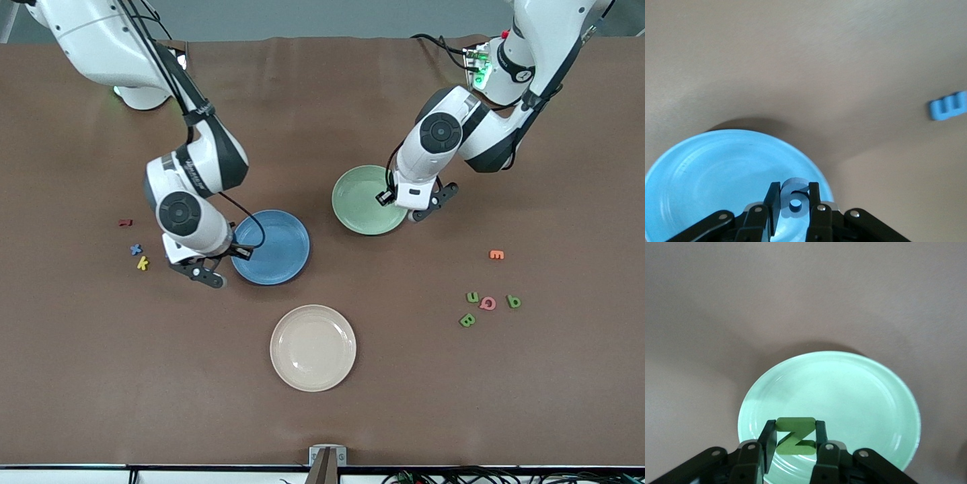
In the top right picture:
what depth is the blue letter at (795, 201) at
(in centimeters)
15 cm
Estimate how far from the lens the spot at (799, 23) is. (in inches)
7 in
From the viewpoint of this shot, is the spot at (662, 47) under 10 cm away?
Nope
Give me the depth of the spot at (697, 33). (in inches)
7 in
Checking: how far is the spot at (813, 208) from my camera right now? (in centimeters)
12 cm
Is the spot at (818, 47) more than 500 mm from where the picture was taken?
Nope
